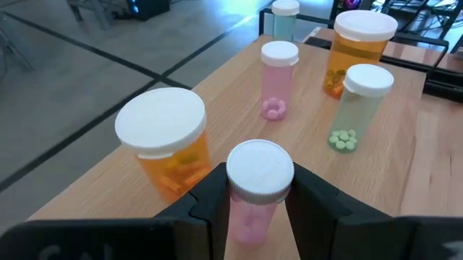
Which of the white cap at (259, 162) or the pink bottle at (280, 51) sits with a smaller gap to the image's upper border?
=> the pink bottle
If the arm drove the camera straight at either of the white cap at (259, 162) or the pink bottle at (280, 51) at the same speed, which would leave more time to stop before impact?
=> the pink bottle
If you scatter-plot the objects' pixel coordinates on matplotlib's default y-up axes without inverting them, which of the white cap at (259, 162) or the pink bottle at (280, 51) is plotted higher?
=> the white cap
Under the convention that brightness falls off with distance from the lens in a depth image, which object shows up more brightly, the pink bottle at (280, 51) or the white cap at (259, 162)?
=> the white cap
